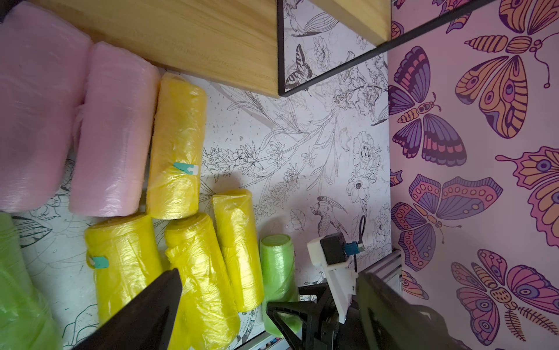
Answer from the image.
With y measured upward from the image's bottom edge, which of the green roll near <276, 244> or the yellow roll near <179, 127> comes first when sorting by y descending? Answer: the yellow roll
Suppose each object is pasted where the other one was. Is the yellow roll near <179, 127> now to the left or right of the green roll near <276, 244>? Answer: right
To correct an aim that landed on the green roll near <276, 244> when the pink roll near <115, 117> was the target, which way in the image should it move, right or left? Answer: left
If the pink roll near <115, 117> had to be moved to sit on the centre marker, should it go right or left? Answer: right
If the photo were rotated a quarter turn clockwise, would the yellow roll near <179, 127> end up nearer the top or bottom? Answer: top
